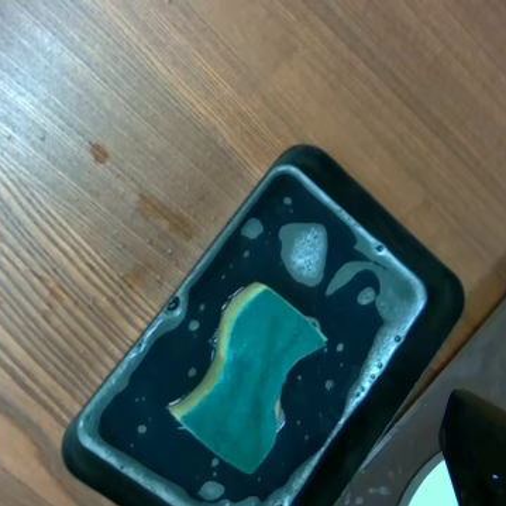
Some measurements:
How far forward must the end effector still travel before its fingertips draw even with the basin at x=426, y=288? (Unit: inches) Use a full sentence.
In the pointing direction, the distance still to close between the jaws and the basin at x=426, y=288 is 10.0 inches.
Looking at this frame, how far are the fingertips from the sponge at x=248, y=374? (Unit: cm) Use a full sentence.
The sponge at x=248, y=374 sits 24.7 centimetres from the gripper's fingertips.
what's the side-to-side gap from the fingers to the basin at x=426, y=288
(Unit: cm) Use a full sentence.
Relative to the jaws, the side-to-side position of the basin at x=426, y=288 is 17.3 centimetres right.
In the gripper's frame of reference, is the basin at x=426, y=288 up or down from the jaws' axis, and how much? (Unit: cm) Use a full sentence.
The up/down move of the end effector in its own frame that lines it up with the basin at x=426, y=288 is 11.7 centimetres down.
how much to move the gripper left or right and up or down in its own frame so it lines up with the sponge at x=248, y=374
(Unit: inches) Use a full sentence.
In the gripper's own frame, pointing the fingers straight at the sponge at x=248, y=374 calls for a shift of 1.0 inches right and 6.1 inches down.
